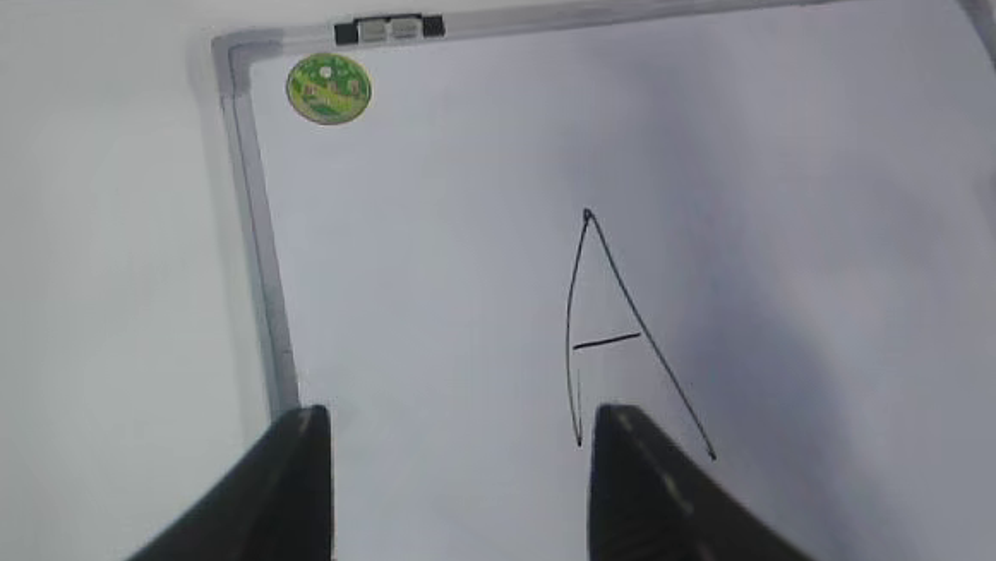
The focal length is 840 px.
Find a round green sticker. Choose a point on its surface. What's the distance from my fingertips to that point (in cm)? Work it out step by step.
Where the fingertips would meet: pixel (466, 494), depth ≈ 12.0 cm
Round green sticker: pixel (328, 83), depth ≈ 56.0 cm
Forward = object depth - fingertip depth = 56.0 - 12.0 = 44.0 cm
Right of the fingertips ≈ -8.2 cm
Down from the fingertips ≈ -14.3 cm
Straight-line distance = sqrt(forward^2 + right^2 + down^2) = sqrt(44.0^2 + (-8.2)^2 + (-14.3)^2) = 47.0 cm
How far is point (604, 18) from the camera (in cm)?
61.7
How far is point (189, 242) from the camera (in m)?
0.503
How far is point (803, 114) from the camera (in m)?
0.612
